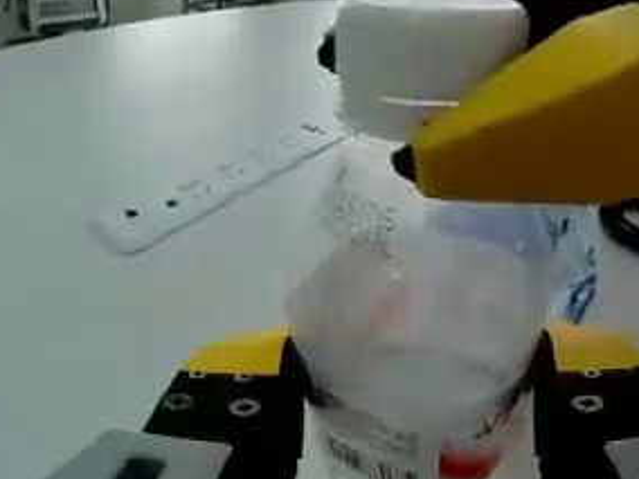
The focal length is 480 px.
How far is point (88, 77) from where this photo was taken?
56.6cm

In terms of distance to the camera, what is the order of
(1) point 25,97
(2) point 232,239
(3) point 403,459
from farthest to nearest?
(1) point 25,97 > (2) point 232,239 > (3) point 403,459

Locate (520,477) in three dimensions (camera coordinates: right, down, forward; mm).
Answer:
(85, 119, 190)

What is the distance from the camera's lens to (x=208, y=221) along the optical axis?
1.138 ft

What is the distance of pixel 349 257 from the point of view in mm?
88

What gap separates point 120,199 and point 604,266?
0.383 meters

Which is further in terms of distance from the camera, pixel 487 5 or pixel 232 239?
pixel 232 239

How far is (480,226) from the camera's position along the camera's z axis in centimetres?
7.8

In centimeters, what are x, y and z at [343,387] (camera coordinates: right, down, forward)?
(0.4, 3.2, 9.8)

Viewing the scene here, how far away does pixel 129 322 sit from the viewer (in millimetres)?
258

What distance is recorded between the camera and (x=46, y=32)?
2.229 metres

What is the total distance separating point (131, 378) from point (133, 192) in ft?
0.595

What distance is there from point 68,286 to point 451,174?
280mm

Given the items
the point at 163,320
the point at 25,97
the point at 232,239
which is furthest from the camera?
the point at 25,97

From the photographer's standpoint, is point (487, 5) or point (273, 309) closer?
point (487, 5)

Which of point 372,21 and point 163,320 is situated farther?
point 163,320

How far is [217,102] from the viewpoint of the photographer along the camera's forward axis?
0.536m

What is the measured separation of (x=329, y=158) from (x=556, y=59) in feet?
1.299

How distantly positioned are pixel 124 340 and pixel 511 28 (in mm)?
250

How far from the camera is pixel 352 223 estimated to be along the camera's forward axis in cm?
8.6

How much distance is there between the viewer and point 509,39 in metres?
0.060

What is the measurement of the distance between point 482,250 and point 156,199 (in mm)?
323

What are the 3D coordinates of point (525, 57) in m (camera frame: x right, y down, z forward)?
(0.028, -0.024, 0.057)
